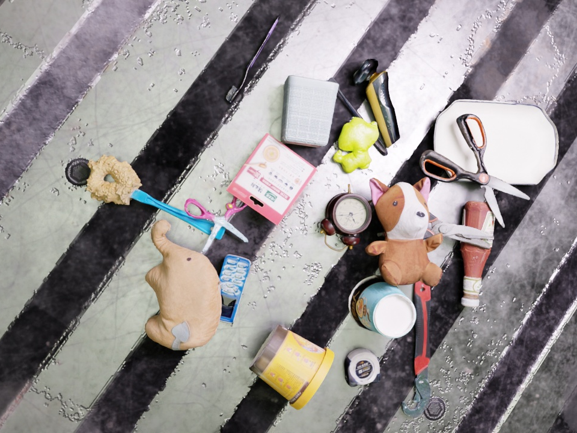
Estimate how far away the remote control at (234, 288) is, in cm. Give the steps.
Edge pixels: (240, 256), (221, 320)
True size across the line of sight ≈ 12.1 cm
Apparent size = sqrt((240 - 221)^2 + (320 - 256)^2) = 67 px
Focal length ≈ 550 px
Depth = focal length * true size / apparent size = 550 * 12.1 / 67 = 99.3 cm
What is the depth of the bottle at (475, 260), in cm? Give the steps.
Edge pixels: (479, 201), (469, 307)
True size across the line of sight ≈ 20.8 cm
Apparent size = sqrt((479 - 469)^2 + (307 - 201)^2) = 106 px
Depth = focal length * true size / apparent size = 550 * 20.8 / 106 = 107.9 cm
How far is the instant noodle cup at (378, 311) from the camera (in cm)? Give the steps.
Edge pixels: (350, 293), (413, 327)
True size across the line of sight ≈ 13.1 cm
Apparent size = sqrt((413 - 350)^2 + (327 - 293)^2) = 72 px
Depth = focal length * true size / apparent size = 550 * 13.1 / 72 = 100.1 cm
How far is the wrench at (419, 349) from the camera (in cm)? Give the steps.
Edge pixels: (427, 285), (414, 417)
True size across the line of sight ≈ 26.0 cm
Apparent size = sqrt((427 - 414)^2 + (417 - 285)^2) = 133 px
Depth = focal length * true size / apparent size = 550 * 26.0 / 133 = 107.5 cm
